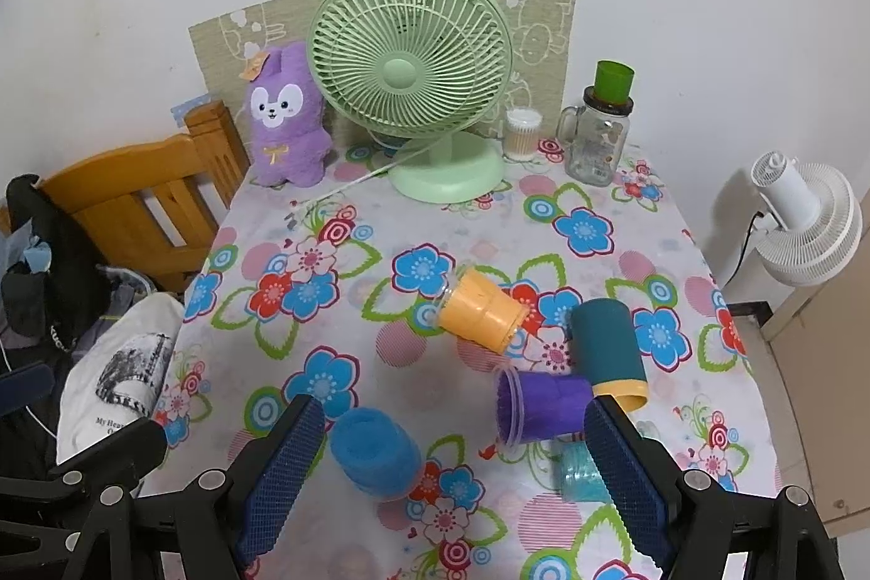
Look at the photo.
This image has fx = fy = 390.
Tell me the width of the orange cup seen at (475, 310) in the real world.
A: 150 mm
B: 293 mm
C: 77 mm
C
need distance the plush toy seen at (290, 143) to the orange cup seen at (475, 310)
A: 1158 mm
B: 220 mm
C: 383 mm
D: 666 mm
C
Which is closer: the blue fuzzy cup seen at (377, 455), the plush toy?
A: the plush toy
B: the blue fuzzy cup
B
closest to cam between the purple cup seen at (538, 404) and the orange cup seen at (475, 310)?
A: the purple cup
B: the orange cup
A
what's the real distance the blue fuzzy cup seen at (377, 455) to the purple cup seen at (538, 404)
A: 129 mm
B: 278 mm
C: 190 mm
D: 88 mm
A
